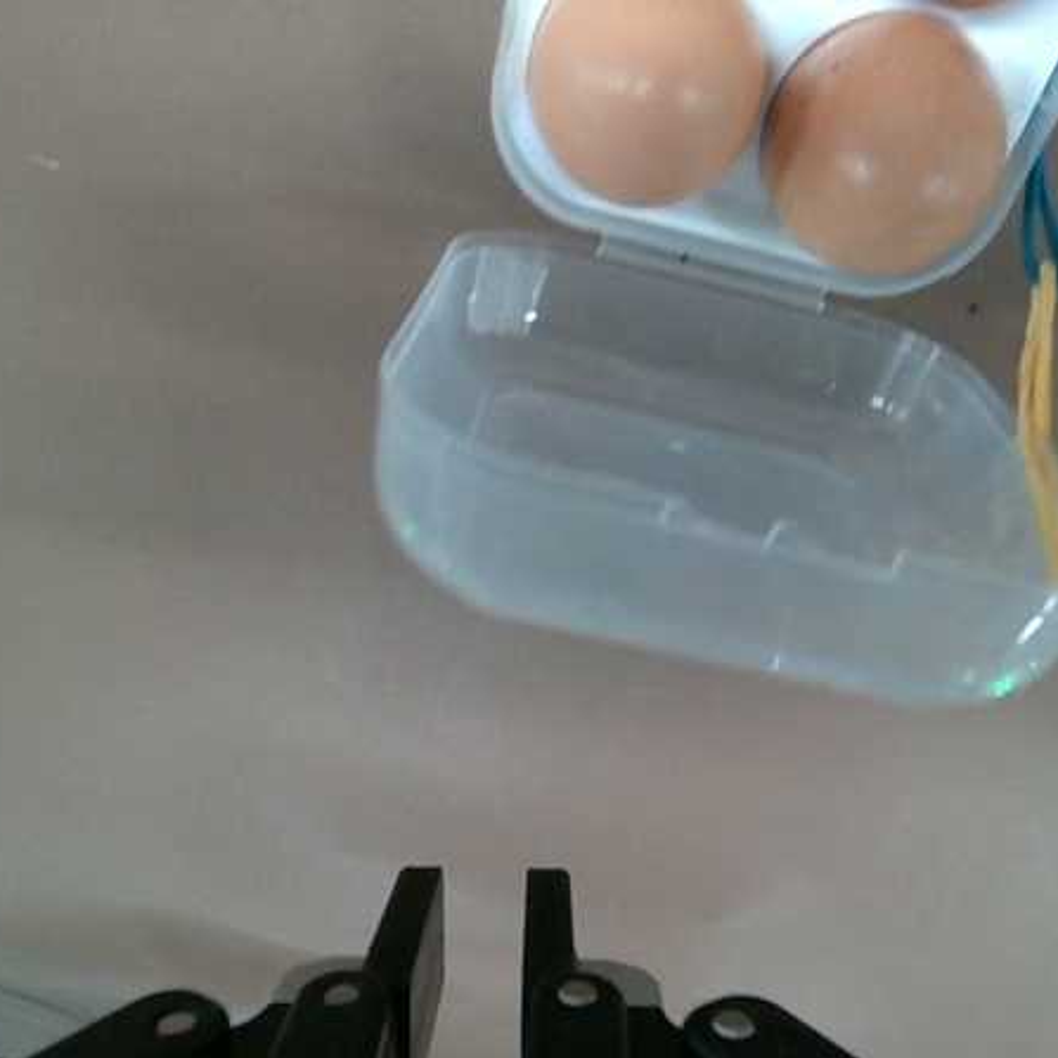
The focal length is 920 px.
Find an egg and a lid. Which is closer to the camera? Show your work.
Egg: at (644, 88), depth ~ 15.2 cm
Lid: at (644, 448), depth ~ 19.5 cm
Depths: 15.2 < 19.5
Closer: egg
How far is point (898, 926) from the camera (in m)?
0.394
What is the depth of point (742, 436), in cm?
20.4
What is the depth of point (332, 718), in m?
0.337
